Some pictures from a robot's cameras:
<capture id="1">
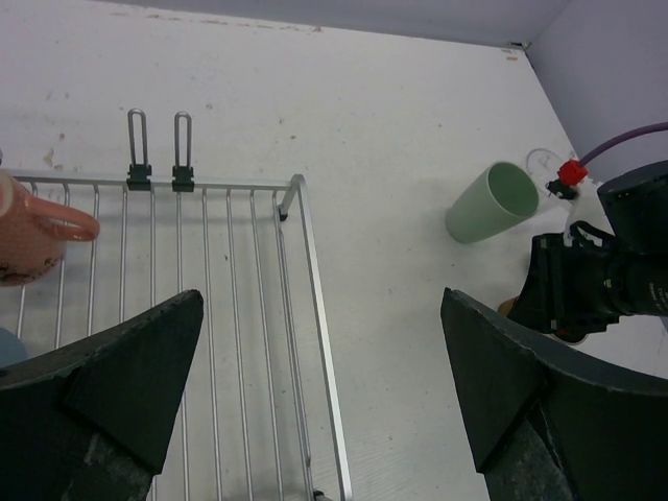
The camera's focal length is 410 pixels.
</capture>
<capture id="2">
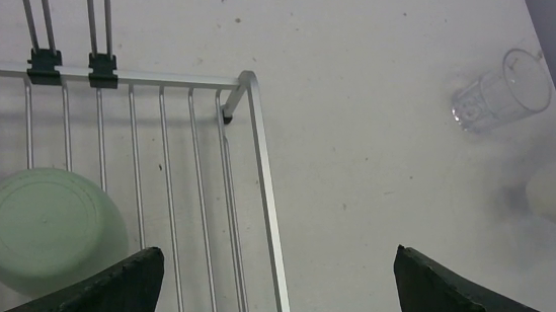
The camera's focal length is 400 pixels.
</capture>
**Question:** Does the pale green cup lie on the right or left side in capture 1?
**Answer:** Right

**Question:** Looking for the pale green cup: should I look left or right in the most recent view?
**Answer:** Left

